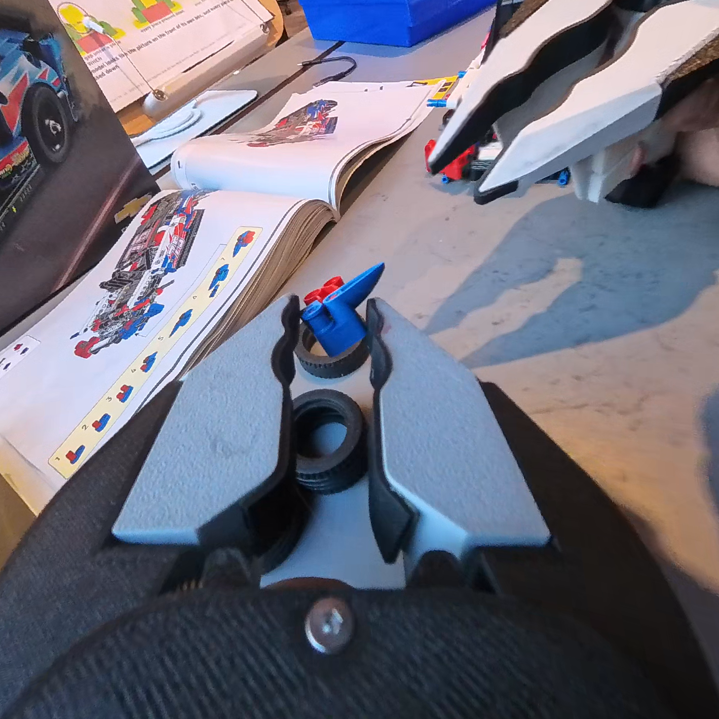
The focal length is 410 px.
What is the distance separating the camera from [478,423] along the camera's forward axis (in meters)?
0.086

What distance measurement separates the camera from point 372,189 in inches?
13.14

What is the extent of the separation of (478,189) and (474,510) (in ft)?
0.426

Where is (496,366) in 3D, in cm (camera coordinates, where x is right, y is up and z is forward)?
(6.6, -0.2, 20.5)

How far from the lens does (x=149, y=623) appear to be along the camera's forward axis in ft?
0.164

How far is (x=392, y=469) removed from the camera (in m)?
0.075

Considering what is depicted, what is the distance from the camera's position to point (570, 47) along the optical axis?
0.169 meters

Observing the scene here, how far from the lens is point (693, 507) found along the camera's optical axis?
15.3cm

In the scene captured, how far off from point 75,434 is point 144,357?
56mm

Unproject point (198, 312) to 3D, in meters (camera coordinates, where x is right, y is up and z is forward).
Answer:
(-0.102, 0.030, 0.250)

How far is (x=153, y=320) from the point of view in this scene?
0.868 ft

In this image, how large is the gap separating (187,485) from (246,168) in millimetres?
334

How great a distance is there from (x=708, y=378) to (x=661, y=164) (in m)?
0.130

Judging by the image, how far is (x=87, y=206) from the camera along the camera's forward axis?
1.122ft

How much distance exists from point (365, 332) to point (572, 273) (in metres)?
0.159

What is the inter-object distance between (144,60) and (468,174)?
1.246ft

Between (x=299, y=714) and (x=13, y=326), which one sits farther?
(x=13, y=326)

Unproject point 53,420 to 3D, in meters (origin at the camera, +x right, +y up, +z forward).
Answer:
(-0.184, -0.036, 0.236)

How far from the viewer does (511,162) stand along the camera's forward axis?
0.153 meters
